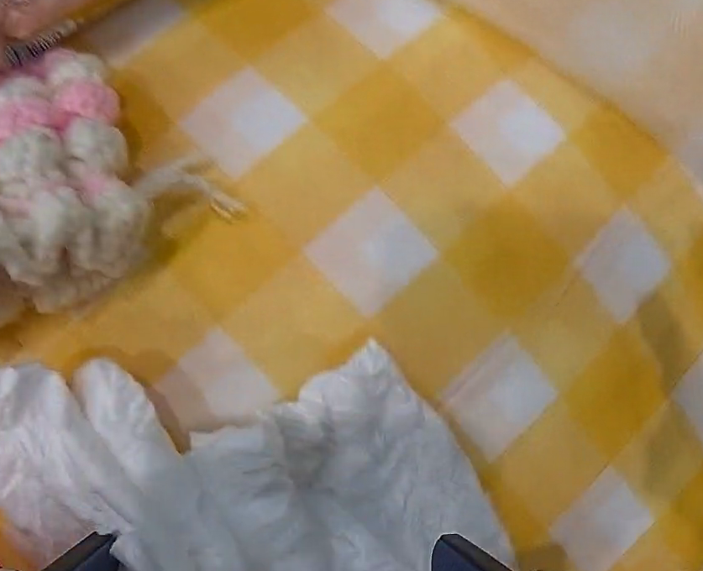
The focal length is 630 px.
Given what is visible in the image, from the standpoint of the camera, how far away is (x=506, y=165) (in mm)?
222

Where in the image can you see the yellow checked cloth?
(358,190)

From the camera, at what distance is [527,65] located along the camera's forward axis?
0.760 feet

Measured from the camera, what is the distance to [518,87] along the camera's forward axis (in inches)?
9.01

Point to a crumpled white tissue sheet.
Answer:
(265,500)

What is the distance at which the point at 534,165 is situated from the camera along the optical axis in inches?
8.83
